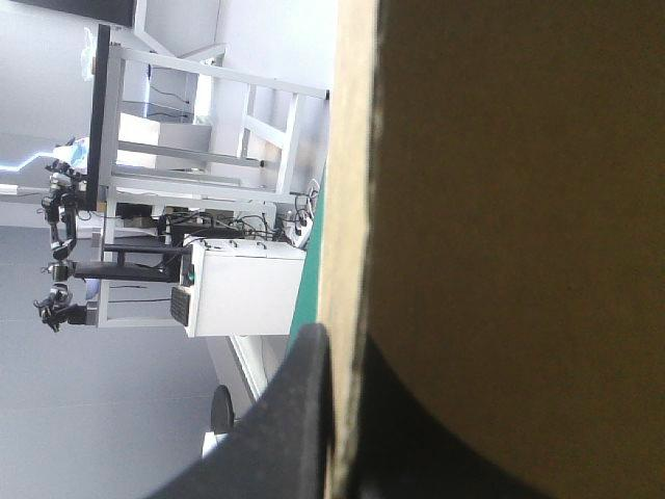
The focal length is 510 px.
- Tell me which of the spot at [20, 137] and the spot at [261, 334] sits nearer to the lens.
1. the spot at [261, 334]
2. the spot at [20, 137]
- 1. the spot at [261, 334]
